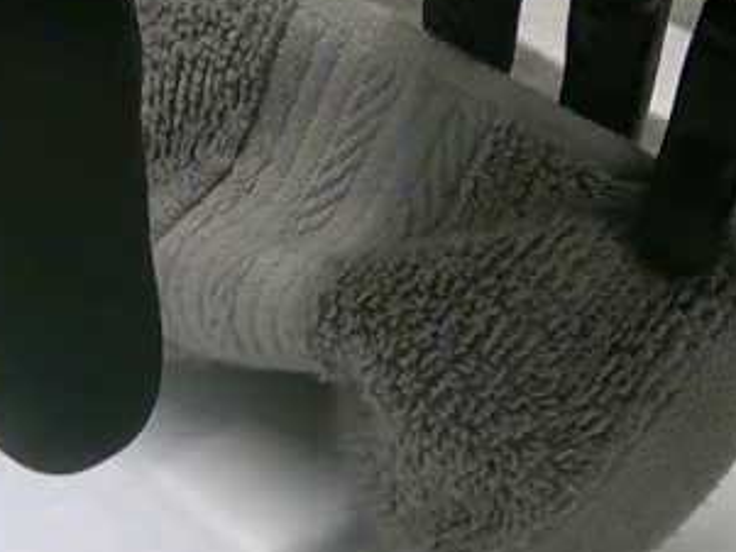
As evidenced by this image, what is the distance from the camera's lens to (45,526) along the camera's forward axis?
17.7cm

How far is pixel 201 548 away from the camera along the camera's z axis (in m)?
0.178

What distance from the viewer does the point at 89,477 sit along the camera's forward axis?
0.617 ft

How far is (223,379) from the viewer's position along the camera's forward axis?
220 mm

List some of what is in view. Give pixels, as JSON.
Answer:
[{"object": "towel", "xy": [524, 421]}]

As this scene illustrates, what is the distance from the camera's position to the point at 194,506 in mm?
186
